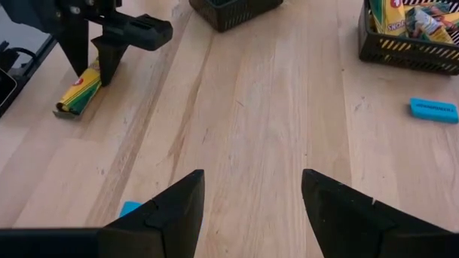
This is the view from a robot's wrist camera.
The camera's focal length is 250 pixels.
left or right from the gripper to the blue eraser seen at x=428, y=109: right
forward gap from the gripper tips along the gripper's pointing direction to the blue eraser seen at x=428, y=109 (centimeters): 18.9
